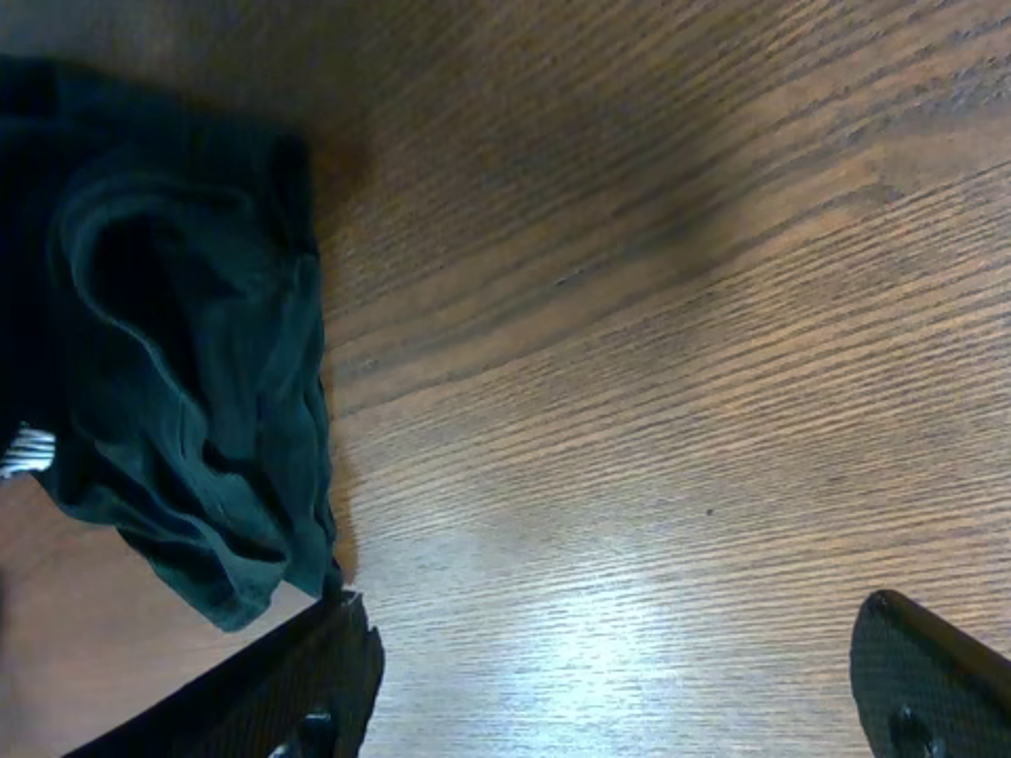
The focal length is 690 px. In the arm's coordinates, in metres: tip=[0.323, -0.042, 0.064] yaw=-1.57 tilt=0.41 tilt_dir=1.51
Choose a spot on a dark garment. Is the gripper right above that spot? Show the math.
Dark garment: pixel (133, 198)
Where the gripper would land: (739, 413)
Offset right in the picture ≈ -0.151 m
Offset up in the picture ≈ 0.043 m
Picture right, in the arm's axes = (cos(yaw), sin(yaw)) = (cos(-1.57), sin(-1.57)) = (0.001, -1.000)
Picture up, in the arm's axes = (-sin(yaw), cos(yaw)) = (1.000, 0.001)
Move = offset right × picture right + offset up × picture up = -0.151 × (0.001, -1.000) + 0.043 × (1.000, 0.001) = (0.043, 0.151) m
New position = tip + move = (0.323, -0.042) + (0.043, 0.151) = (0.366, 0.109) m
Length of the move = √(0.043² + 0.151²) = 0.157 m
Lined up (within 0.02 m)? 0.157 ≥ 0.02, so no
